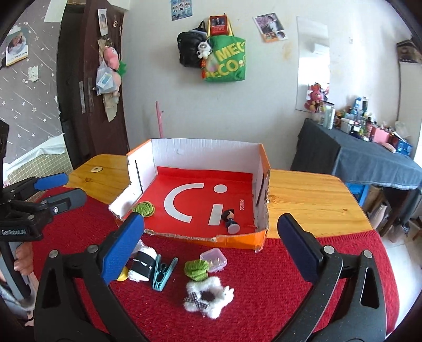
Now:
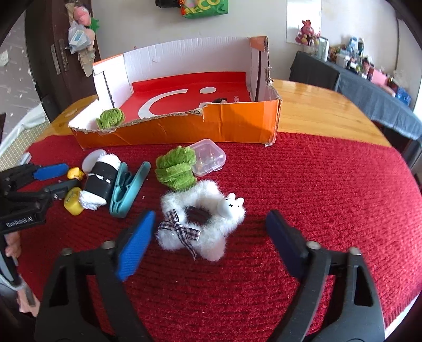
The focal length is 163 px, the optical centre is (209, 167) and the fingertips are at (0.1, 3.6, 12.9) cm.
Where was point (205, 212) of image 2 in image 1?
[211, 295]
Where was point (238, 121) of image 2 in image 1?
[237, 242]
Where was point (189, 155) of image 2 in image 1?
[206, 266]
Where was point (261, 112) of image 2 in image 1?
[253, 238]
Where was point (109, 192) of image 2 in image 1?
[151, 274]
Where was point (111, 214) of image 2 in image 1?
[153, 288]
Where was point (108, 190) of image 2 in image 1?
[150, 272]
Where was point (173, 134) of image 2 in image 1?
[194, 241]
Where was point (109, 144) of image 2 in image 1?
[145, 235]
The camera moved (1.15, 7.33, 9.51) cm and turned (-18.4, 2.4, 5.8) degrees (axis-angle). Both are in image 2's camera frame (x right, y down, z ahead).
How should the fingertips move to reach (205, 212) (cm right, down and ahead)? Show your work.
In image 1: (211, 295)
Lens distortion: too large to triangulate
Depth by eye ≈ 11.1 cm
Right of the camera = (x - centre x) × depth / focal length = (205 - 209) × 11.1 / 163 = -0.3 cm
Down from the camera = (y - centre y) × depth / focal length = (212 - 167) × 11.1 / 163 = 3.1 cm
Offset = (right, down, depth) - fingertips = (-0.3, 3.1, 11.1) - (0.1, 3.6, 12.9) = (-0.4, -0.5, -1.8) cm
Between the fingers? yes
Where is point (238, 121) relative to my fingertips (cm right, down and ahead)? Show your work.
In image 1: (237, 242)
Lens distortion: too large to triangulate
Depth by eye ≈ 14.4 cm
Right of the camera ≈ 2.6 cm
Down from the camera ≈ -4.3 cm
Offset = (right, down, depth) - fingertips = (2.6, -4.3, 14.4) - (0.1, 3.6, 12.9) = (2.5, -7.9, 1.5) cm
Between the fingers? no
